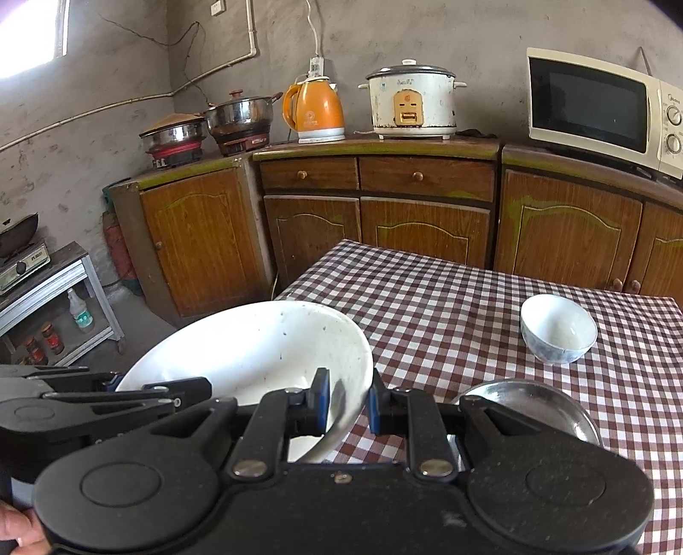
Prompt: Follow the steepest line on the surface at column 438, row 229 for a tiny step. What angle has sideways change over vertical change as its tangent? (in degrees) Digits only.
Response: 3

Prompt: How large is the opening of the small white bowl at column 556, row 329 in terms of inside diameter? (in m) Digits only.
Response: 0.120

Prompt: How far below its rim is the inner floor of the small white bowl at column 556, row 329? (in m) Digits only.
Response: 0.052

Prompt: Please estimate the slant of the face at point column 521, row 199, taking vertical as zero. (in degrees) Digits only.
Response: 2

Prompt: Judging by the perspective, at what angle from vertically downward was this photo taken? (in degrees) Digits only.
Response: 60

